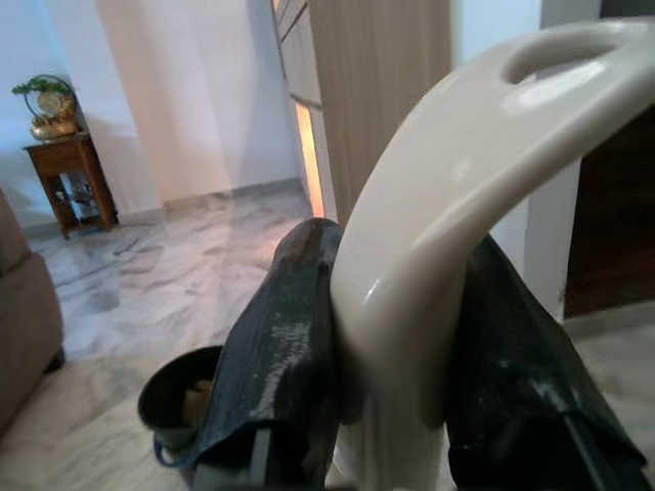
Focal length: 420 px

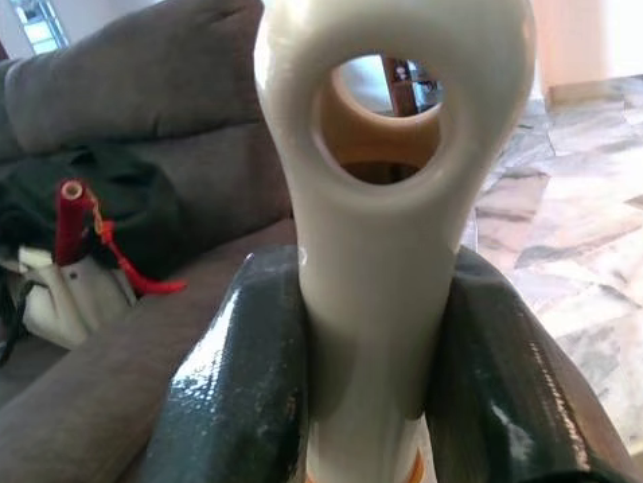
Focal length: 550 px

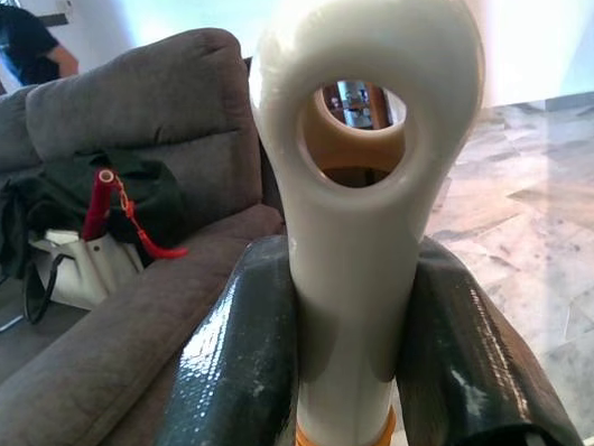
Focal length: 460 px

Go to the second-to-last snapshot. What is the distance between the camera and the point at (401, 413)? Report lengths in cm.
8.3 centimetres.
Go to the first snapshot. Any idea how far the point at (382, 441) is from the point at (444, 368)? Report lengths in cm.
1.8 centimetres.
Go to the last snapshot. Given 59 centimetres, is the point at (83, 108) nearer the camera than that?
No.
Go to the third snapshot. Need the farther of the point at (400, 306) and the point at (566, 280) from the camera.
The point at (566, 280).
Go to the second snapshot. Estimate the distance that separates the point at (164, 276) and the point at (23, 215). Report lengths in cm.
24.9 centimetres.
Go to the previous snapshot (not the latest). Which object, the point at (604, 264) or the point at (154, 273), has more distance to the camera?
The point at (604, 264).
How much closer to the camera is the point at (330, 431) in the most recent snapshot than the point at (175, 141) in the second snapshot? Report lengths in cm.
78.6 centimetres.
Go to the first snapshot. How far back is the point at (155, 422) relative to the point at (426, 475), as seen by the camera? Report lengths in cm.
79.6 centimetres.
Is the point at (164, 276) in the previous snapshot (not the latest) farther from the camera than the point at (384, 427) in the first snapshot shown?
Yes.
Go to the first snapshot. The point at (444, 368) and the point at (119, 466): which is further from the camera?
The point at (119, 466).
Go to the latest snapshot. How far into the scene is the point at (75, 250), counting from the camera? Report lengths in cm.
88.8 centimetres.
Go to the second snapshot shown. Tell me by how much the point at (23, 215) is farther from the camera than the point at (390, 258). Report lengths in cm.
78.4 centimetres.
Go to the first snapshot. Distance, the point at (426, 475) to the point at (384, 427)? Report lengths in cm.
1.9 centimetres.
